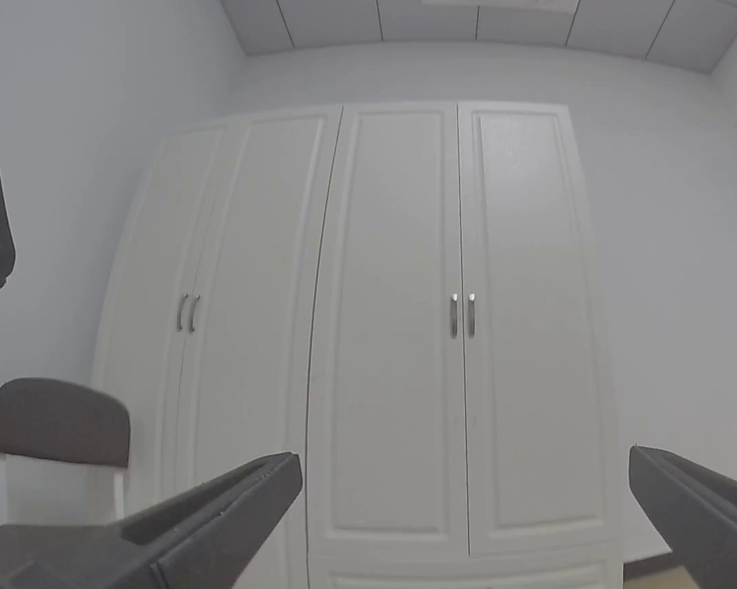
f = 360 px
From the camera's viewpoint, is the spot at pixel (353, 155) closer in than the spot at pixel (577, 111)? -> Yes.
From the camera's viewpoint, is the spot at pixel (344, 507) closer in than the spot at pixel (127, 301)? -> Yes.
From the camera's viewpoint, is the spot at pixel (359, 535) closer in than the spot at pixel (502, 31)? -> Yes.
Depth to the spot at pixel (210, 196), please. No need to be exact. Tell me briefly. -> It's about 46 inches away.
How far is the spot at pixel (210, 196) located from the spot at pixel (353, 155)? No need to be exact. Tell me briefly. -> approx 20 inches
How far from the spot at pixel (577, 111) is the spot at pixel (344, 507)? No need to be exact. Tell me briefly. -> Best guess: 84 inches.
